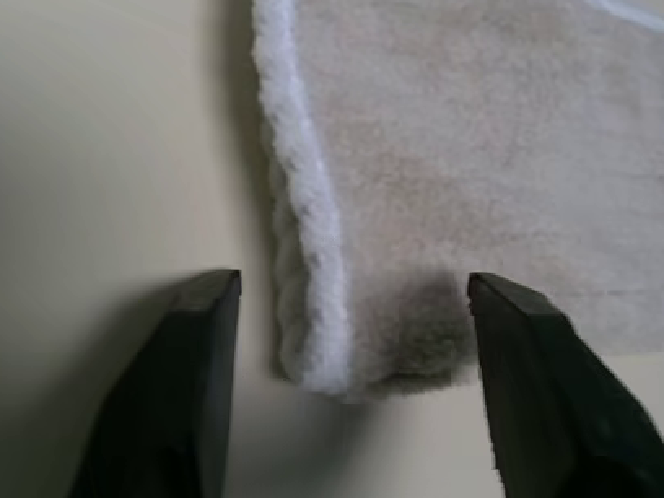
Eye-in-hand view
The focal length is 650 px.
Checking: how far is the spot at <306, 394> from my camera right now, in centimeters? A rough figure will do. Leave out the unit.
13
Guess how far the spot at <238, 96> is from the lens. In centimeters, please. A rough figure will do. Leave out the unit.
14
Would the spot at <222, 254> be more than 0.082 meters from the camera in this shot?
Yes
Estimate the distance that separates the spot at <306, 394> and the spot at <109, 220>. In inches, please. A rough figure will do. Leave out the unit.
2
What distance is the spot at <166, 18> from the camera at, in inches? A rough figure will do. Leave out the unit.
5
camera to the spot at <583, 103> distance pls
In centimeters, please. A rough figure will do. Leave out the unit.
21
